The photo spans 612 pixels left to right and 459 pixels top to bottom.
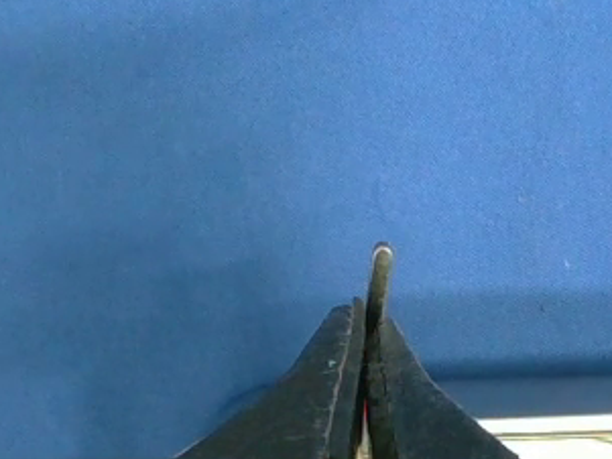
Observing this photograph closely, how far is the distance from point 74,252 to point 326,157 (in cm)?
6.7

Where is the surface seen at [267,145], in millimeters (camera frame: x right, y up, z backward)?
(-9, 21, -198)

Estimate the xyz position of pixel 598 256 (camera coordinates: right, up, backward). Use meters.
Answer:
(0.075, -0.007, -0.199)

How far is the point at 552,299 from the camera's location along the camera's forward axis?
0.202 meters

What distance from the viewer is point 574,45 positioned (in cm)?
19.1

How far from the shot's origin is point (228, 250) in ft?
0.664

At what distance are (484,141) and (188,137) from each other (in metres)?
0.073

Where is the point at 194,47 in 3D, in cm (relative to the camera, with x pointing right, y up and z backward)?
(-2.7, 4.4, -19.5)

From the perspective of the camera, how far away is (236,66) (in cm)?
19.5

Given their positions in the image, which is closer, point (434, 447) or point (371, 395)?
point (434, 447)

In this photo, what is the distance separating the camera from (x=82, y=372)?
0.684 feet

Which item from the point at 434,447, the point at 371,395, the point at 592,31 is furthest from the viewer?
the point at 592,31

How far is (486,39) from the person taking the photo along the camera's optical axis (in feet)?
0.629

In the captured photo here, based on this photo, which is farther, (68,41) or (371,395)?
(68,41)

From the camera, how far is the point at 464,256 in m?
0.201

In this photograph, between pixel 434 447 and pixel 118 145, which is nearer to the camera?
pixel 434 447

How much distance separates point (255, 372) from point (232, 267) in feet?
0.093

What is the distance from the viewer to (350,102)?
0.196m

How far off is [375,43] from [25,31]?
8.4cm

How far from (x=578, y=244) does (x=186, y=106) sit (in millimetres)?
104

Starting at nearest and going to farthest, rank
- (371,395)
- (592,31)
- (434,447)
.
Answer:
(434,447), (371,395), (592,31)

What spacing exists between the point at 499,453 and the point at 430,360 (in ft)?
0.412

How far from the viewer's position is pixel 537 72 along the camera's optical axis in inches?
7.58
